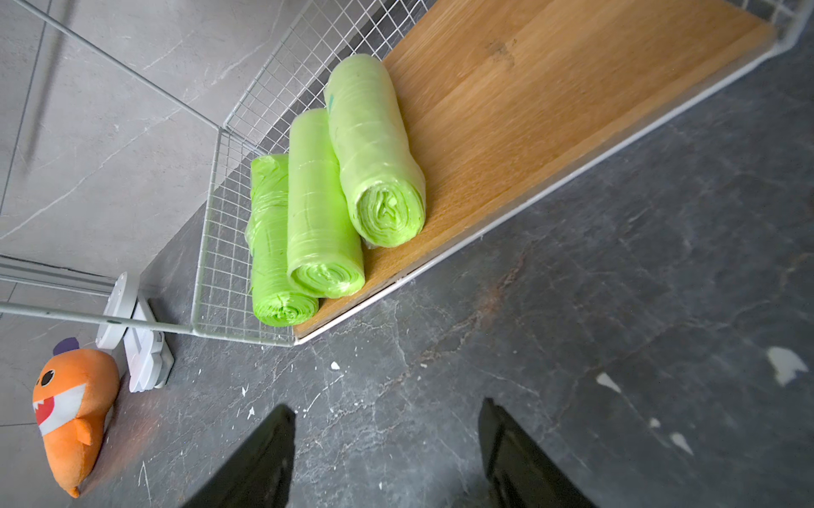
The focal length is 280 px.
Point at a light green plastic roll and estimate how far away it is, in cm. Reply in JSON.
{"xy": [383, 177], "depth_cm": 14.4}
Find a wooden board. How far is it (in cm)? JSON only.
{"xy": [527, 83], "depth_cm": 15.9}
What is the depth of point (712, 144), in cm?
11.4
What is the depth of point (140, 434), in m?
0.400
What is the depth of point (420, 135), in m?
0.201
